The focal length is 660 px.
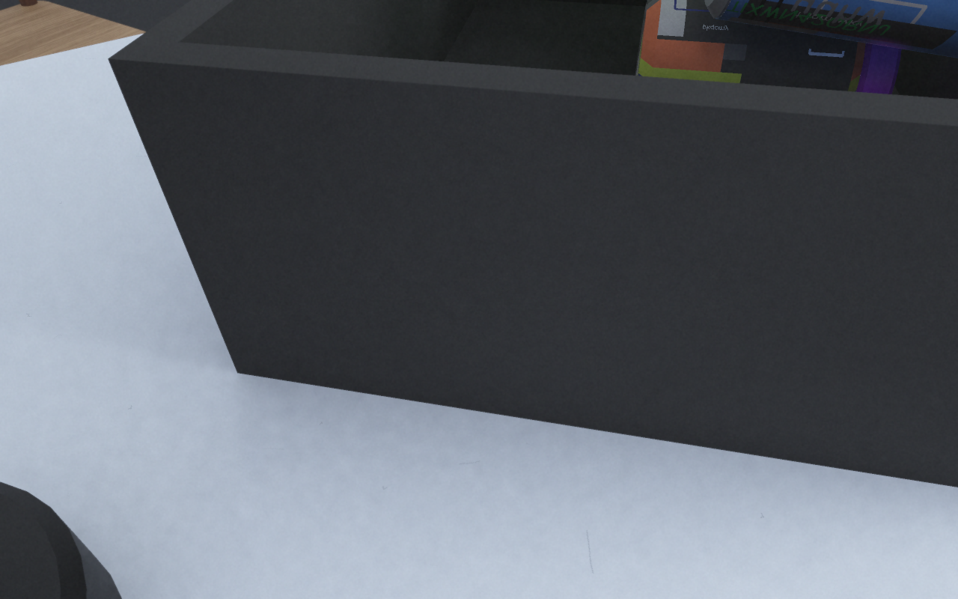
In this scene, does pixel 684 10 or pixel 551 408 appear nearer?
pixel 551 408

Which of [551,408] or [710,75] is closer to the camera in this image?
[551,408]

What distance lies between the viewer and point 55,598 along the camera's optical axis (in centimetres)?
15.3

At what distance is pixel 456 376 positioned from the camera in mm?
222

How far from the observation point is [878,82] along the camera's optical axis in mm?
297

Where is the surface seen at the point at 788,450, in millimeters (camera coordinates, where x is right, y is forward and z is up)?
(99, 213, -48)

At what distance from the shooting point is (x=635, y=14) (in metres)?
0.49

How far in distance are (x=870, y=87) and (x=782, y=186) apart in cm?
19.5

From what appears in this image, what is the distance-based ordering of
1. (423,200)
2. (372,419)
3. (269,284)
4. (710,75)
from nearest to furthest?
(423,200) < (269,284) < (372,419) < (710,75)

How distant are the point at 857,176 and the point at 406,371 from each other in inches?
5.65

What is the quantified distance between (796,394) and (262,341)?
173 mm

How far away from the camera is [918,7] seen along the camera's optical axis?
0.24m

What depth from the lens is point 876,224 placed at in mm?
152

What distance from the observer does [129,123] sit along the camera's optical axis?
38.7cm

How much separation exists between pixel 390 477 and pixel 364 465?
0.033 ft

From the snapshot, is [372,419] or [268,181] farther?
[372,419]

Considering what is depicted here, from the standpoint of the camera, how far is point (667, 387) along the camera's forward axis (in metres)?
0.20

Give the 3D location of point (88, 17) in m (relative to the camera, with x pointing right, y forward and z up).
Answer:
(-0.689, 1.174, 0.498)

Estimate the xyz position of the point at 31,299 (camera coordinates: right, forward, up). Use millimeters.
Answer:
(-188, 279, 0)

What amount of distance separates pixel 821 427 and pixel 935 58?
0.860 ft

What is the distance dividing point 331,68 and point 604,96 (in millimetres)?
65

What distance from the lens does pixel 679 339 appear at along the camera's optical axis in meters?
0.19

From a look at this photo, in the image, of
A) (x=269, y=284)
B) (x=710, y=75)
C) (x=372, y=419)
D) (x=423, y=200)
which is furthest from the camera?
(x=710, y=75)
